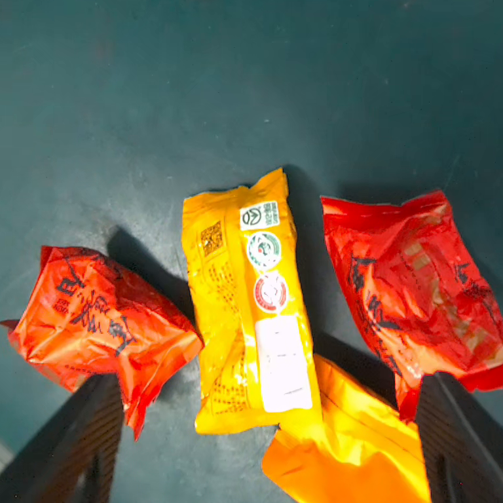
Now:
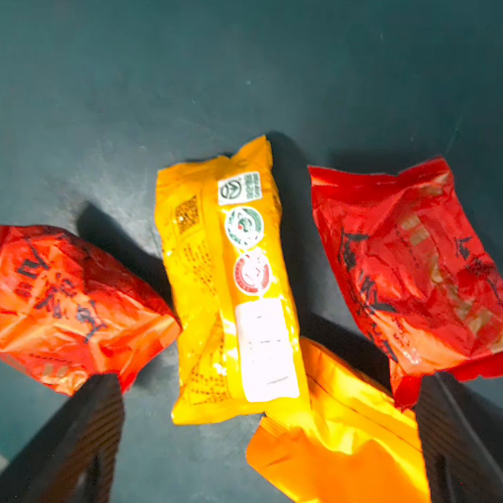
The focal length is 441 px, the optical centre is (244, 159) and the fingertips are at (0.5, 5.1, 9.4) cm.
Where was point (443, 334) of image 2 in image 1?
[443, 350]
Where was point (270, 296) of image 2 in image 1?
[287, 313]
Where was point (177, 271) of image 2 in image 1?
[202, 290]
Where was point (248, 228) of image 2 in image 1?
[267, 252]
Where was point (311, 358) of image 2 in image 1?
[322, 373]
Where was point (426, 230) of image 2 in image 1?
[427, 256]
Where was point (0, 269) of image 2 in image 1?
[42, 286]
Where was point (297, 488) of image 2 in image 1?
[310, 496]
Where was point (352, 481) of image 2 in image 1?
[360, 491]
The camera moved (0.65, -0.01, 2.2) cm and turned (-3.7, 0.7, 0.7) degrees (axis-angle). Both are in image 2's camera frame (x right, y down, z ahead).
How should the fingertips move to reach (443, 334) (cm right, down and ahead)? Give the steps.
Match in image 1: (443, 350)
Lens distortion: small, but non-square pixels can throw off triangulation
Depth ≈ 15.7 cm
Right of the camera ≈ 7.1 cm
Down from the camera ≈ 5.8 cm
Offset = (right, down, depth) - fingertips = (7.1, 5.8, 15.7) - (0.5, 5.1, 9.4) = (6.6, 0.7, 6.3) cm
Between the fingers? no
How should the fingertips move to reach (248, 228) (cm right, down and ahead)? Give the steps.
Match in image 1: (267, 252)
Lens distortion: small
With the camera's turn undone = (267, 252) rotated by (3.7, -0.7, -0.7) degrees = (262, 222)
Shift in x = 262 - 248 = 14 px
Pixels from centre = 262 - 244 = 18 px
Depth = (focal length × move right - pixels from centre × move ahead) / shift = (441 × 0.65 - 18 × 2.2) / 14 = (286.65 - 39.6) / 14 = 247.05 / 14 = 17.6 cm
Right of the camera ≈ 0.2 cm
Down from the camera ≈ 2.6 cm
Offset = (right, down, depth) - fingertips = (0.2, 2.6, 17.6) - (0.5, 5.1, 9.4) = (-0.3, -2.5, 8.2) cm
Between the fingers? no
